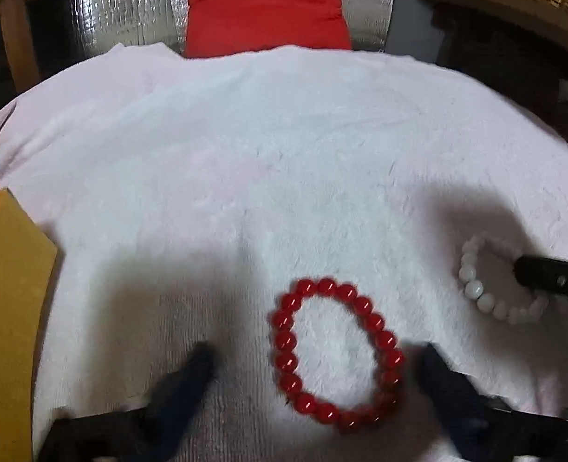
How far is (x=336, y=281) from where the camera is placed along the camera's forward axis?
133mm

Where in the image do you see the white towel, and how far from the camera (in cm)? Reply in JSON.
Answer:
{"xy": [266, 158], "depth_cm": 20.0}

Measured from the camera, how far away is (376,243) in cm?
14.7

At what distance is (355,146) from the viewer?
21.0 centimetres

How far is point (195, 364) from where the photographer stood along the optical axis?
0.313 ft

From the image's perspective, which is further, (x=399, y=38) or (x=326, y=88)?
(x=399, y=38)

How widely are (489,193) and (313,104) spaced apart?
0.184 metres

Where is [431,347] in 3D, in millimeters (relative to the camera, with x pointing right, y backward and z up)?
(59, -97, -46)

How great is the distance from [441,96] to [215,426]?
1.413 feet

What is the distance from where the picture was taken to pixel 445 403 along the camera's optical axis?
0.068 metres

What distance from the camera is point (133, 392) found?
0.335 feet

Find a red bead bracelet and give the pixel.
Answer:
(285, 345)

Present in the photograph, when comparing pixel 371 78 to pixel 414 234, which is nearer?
pixel 414 234

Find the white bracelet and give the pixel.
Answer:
(475, 288)

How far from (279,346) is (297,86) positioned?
0.295 m

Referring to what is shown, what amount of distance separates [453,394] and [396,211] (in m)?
0.116

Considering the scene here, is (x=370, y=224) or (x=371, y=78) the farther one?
(x=371, y=78)

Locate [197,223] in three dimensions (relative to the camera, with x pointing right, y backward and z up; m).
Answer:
(-0.051, -0.164, 0.005)

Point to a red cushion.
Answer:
(266, 5)

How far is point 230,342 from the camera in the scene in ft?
0.383

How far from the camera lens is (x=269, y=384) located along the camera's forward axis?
103 mm
